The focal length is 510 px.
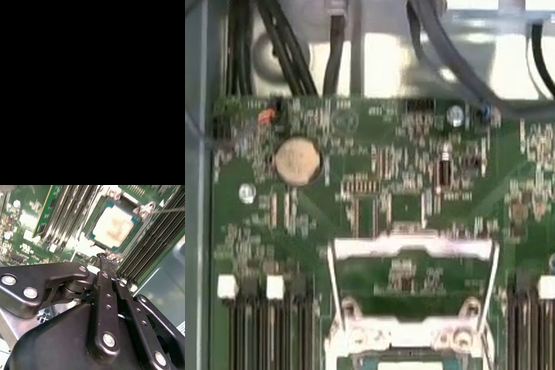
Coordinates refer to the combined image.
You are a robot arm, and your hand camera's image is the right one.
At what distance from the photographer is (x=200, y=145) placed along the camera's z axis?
0.229m

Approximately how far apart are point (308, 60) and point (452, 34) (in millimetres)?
72

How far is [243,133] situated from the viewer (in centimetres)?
23.6

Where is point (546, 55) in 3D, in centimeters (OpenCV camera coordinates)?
(8.6, -6.3, 24.5)

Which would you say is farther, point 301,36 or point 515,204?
point 301,36

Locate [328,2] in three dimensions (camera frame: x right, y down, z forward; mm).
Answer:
(-20, -88, 250)

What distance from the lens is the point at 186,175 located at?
21.7 cm

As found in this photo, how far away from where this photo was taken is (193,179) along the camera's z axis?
0.222 metres

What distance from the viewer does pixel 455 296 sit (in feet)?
0.746

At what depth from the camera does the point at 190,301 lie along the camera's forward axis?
21.8cm

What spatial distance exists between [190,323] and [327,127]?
0.337 ft

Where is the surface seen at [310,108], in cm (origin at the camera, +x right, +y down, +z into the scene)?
(-2.7, -3.5, 23.6)

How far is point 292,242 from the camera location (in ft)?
0.763

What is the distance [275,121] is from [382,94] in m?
0.055

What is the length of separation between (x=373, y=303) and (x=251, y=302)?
5.3cm

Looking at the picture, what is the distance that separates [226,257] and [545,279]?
14.0cm

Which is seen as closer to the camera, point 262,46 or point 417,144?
point 417,144

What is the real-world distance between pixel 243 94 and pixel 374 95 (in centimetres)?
6.3

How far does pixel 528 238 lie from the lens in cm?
22.7

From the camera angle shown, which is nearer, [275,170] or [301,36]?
[275,170]

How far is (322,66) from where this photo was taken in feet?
0.831
